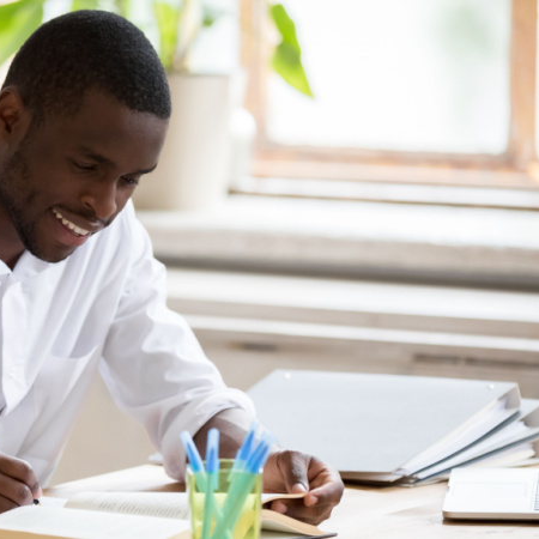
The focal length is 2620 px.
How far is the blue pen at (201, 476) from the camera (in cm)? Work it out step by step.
Opposite edges: (208, 433), (209, 538)
Actual size across the view ~ 8.8 cm
Size in pixels = sqrt((209 - 208)**2 + (538 - 433)**2) = 105 px
Distance from the camera = focal length * actual size / size in pixels = 2620 * 8.8 / 105 = 219.6 cm
